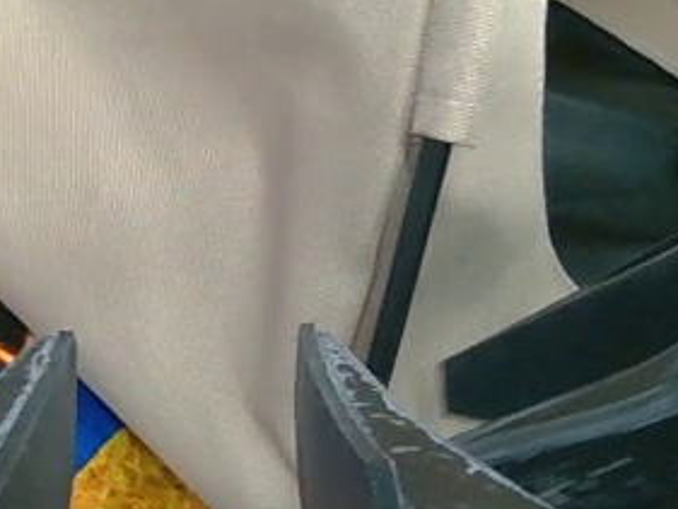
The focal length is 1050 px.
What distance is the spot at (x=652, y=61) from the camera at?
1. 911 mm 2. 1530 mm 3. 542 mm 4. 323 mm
3

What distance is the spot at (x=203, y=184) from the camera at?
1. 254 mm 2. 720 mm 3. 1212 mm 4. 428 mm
1

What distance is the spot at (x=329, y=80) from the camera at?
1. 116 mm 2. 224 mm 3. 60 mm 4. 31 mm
2

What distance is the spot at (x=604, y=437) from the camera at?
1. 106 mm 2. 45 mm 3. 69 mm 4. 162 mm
4

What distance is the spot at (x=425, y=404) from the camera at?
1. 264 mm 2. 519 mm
1

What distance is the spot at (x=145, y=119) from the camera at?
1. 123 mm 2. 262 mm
2

